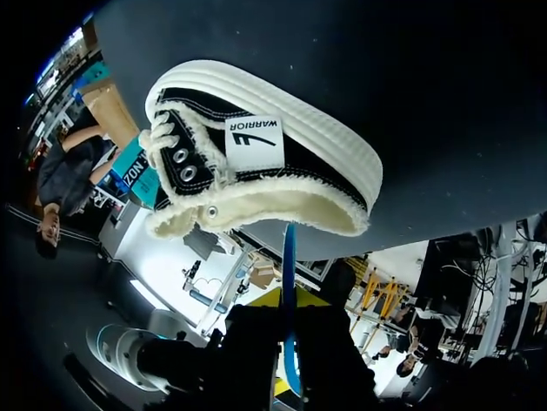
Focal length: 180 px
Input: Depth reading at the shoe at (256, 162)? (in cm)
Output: Approximately 11.3 cm.
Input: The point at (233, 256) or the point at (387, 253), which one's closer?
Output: The point at (387, 253).
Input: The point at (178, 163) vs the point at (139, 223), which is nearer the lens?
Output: The point at (178, 163).
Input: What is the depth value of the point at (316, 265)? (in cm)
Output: Approximately 143.9 cm.
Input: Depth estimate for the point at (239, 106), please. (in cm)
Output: Approximately 11.9 cm.
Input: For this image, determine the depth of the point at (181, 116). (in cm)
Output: Approximately 12.4 cm.
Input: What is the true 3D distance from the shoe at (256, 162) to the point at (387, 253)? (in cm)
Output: Approximately 228.1 cm.
